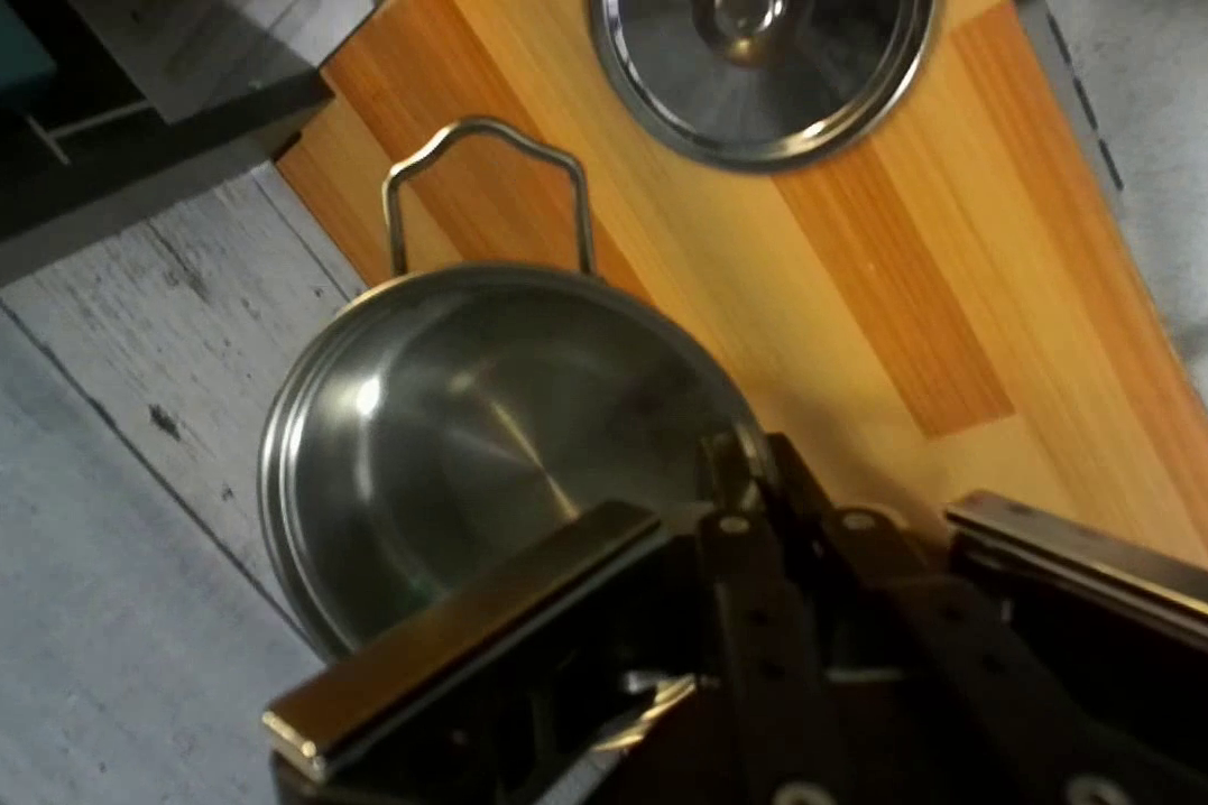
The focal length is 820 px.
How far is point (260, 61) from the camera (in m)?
0.30
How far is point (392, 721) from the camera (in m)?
0.08
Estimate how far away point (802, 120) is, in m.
0.24
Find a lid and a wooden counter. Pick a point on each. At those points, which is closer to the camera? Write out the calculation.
Lid: pixel (757, 84), depth ≈ 24.1 cm
Wooden counter: pixel (715, 240), depth ≈ 27.2 cm
Comparison: 24.1 < 27.2
Closer to the camera: lid
